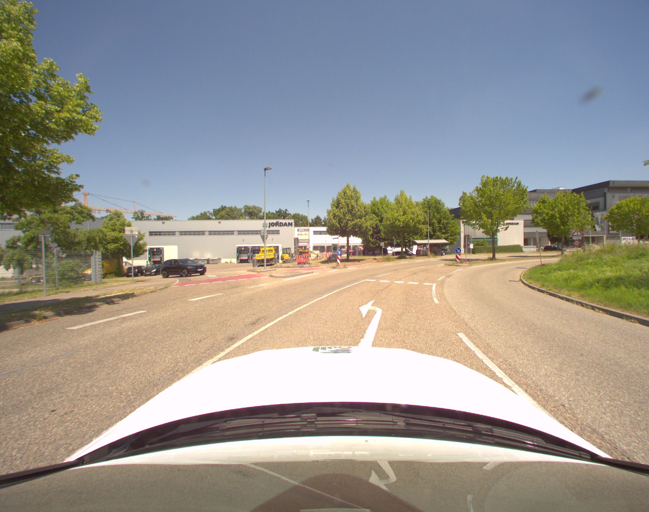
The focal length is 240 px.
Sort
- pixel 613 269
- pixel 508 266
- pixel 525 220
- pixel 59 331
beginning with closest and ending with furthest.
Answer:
pixel 59 331 → pixel 613 269 → pixel 508 266 → pixel 525 220

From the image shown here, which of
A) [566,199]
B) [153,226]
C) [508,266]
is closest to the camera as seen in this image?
[508,266]

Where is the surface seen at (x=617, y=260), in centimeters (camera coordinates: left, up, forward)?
(-1388, -26, 1168)

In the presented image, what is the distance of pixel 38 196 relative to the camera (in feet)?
20.5

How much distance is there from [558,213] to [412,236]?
19033 millimetres

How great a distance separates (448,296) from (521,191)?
25.2m

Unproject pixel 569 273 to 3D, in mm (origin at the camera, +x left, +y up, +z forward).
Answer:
(-9919, -756, 10014)

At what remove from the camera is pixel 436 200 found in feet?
151

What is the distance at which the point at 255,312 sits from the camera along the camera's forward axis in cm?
619

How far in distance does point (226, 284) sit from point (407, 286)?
8.98 metres

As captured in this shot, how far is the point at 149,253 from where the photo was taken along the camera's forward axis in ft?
202

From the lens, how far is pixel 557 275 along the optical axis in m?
11.5

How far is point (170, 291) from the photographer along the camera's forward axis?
34.0ft

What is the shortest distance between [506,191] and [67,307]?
112 feet

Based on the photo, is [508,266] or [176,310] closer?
[176,310]

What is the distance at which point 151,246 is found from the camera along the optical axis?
61662mm

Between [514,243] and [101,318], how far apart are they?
63204mm

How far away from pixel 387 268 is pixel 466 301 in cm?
1326

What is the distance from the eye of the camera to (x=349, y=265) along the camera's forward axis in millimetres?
25349

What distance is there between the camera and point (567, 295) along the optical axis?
795 centimetres

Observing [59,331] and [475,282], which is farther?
[475,282]

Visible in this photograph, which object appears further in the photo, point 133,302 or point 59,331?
point 133,302

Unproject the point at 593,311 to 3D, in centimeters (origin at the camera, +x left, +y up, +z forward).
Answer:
(-689, -147, 632)
